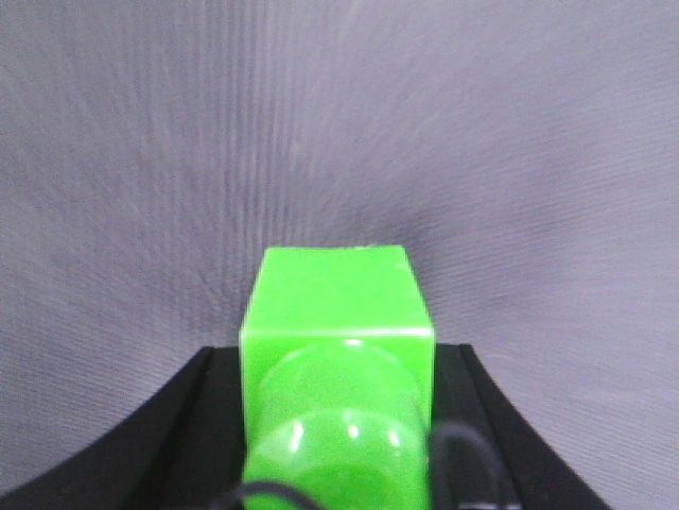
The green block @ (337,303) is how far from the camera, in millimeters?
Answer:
about 93 millimeters
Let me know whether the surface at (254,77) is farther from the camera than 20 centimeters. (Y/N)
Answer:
N
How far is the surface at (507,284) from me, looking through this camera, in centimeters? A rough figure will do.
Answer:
about 14 centimeters
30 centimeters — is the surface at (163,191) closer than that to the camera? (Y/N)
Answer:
Y
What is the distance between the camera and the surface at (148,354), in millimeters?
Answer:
about 145 millimeters
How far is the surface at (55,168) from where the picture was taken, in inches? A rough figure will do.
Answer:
about 5 inches
